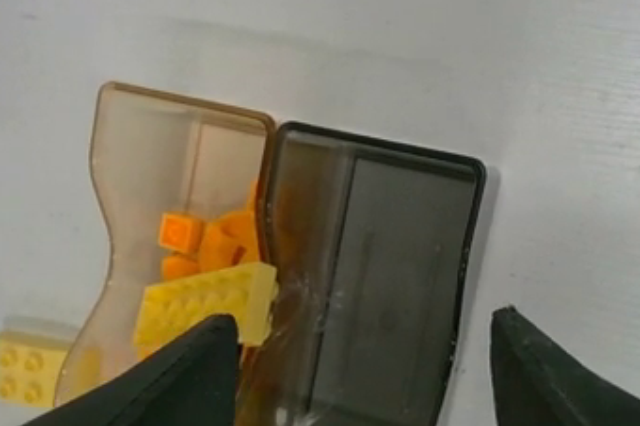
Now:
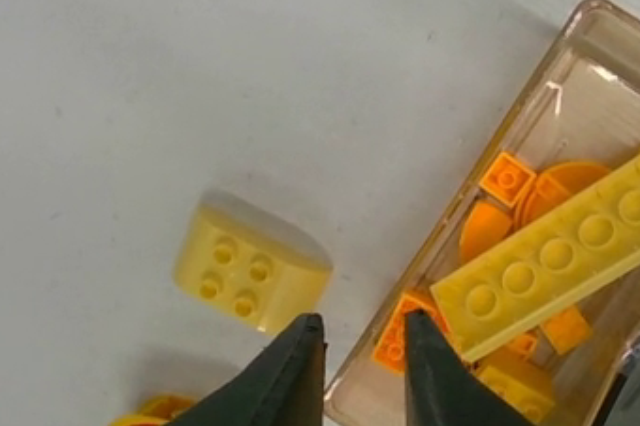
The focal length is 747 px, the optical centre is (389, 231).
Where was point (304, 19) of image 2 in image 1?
[24, 170]
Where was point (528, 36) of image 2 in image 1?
[163, 122]
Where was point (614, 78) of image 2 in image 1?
[228, 128]
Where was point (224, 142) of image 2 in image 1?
[4, 277]
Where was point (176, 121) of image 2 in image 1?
out of view
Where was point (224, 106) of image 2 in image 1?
out of view
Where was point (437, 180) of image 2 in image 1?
[143, 251]
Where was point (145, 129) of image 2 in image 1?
out of view
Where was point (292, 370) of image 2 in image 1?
on the gripper
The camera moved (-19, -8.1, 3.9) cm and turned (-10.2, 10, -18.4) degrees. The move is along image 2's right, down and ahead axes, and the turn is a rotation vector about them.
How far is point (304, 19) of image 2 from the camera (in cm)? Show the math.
Match in image 1: (24, 170)
Lens distortion: small
Without the rotation = (24, 170) rotated by (10.2, -10, 18.4) degrees = (-107, -135)
Disparity in x = -107 - 304 = -411 px
Pixels from centre = -107 - 389 = -496 px
Depth = (focal length * move right - pixels from centre * move ahead) / disparity = (747 * (-19) - (-496) * 3.9) / (-411) = (-14193 - (-1934.4)) / (-411) = -12258.6 / (-411) = 29.8 cm
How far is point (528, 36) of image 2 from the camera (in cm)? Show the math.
Match in image 1: (163, 122)
Lens distortion: small
Without the rotation = (163, 122) rotated by (10.2, -10, 18.4) degrees = (72, -128)
Disparity in x = 72 - 528 = -456 px
Pixels from centre = 72 - 389 = -317 px
Depth = (focal length * move right - pixels from centre * move ahead) / disparity = (747 * (-19) - (-317) * 3.9) / (-456) = (-14193 - (-1236.3)) / (-456) = -12956.7 / (-456) = 28.4 cm
